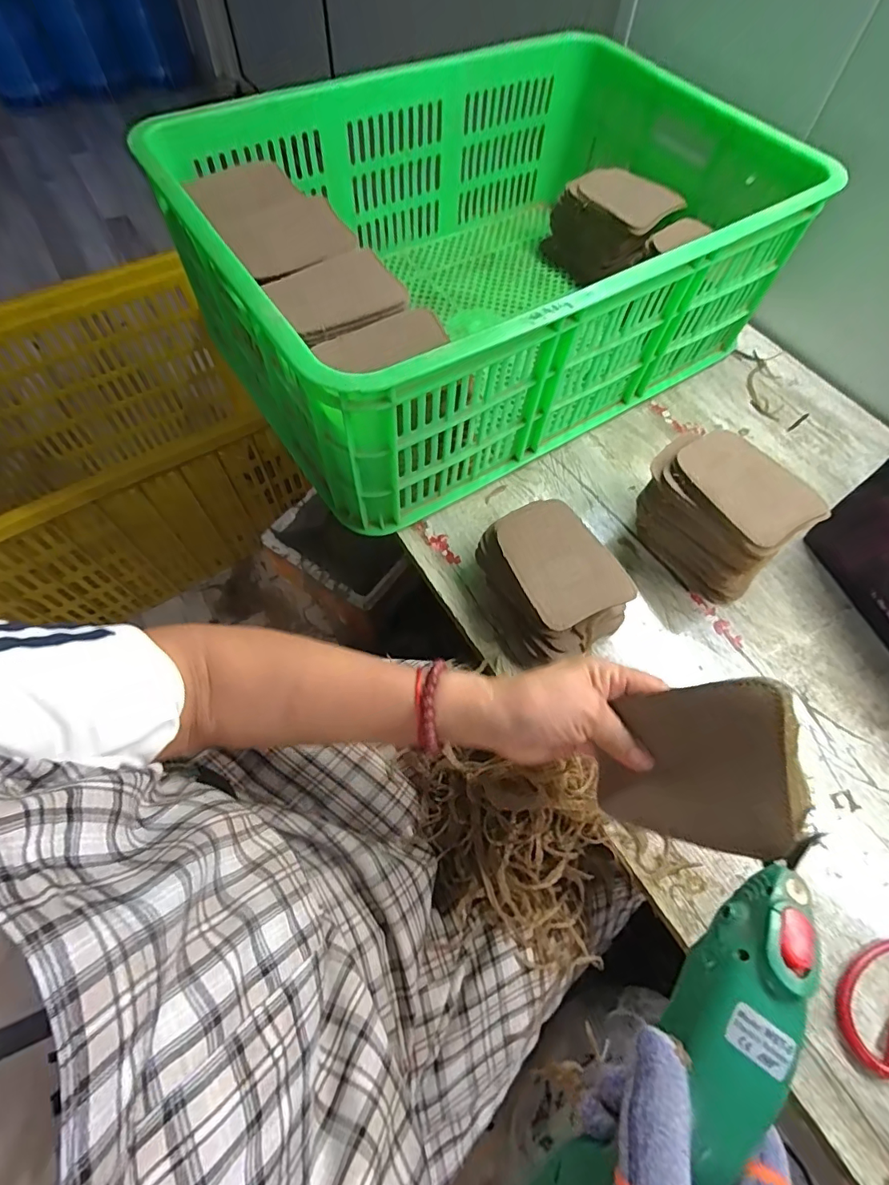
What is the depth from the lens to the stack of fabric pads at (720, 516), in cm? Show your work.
Edges: (662, 563), (774, 459)
True size across the line of sight ~ 15.0 cm
Apparent size = sqrt((774 - 662)**2 + (563 - 459)**2) = 153 px
Focal length ~ 510 px
Depth = focal length * true size / apparent size = 510 * 15.0 / 153 = 50.0 cm
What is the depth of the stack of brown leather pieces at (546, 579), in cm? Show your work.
Edges: (497, 519), (605, 639)
True size across the line of sight ~ 14.9 cm
Apparent size = sqrt((605 - 497)**2 + (639 - 519)**2) = 161 px
Depth = focal length * true size / apparent size = 510 * 14.9 / 161 = 47.2 cm
